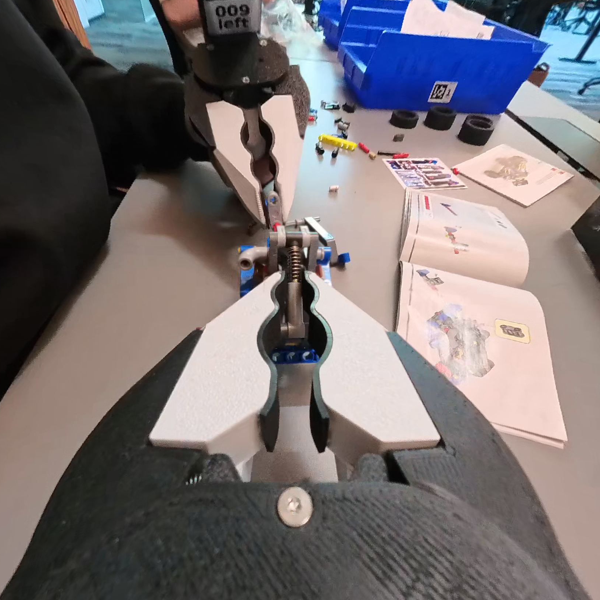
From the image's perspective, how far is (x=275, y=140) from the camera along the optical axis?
0.207 m

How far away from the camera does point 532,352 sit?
209 mm

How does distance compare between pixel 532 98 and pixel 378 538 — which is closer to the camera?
pixel 378 538

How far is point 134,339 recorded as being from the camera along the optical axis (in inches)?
7.84

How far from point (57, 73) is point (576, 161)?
63.4cm

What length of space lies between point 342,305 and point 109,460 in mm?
78

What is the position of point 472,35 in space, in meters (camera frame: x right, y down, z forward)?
(0.332, -0.512, 0.582)

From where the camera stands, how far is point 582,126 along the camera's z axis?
1.792 feet

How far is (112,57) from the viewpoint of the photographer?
2873 mm

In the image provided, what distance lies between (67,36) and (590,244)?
547mm

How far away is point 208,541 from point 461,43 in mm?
645

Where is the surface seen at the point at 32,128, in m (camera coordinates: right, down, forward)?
(-0.169, -0.107, 0.183)

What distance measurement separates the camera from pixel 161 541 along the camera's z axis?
45 millimetres

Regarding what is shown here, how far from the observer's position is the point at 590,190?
1.290ft

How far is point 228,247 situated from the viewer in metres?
0.265

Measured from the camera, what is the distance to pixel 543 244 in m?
0.309

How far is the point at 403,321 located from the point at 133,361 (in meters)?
0.189

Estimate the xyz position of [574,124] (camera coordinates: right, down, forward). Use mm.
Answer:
(499, -320, 552)

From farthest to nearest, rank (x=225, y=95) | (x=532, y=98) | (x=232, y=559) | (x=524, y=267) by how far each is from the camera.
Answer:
1. (x=532, y=98)
2. (x=524, y=267)
3. (x=225, y=95)
4. (x=232, y=559)

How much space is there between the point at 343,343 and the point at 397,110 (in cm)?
53.1

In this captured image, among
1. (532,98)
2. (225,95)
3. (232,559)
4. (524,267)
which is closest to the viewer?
(232,559)

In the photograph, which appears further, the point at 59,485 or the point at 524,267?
the point at 524,267
